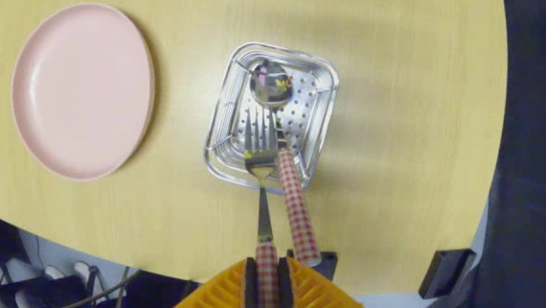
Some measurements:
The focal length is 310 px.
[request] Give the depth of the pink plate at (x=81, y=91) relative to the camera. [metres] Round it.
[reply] 0.29 m
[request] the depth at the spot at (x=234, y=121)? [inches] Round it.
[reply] 11 in
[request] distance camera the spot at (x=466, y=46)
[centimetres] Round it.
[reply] 27 cm
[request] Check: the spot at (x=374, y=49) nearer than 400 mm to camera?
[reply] yes
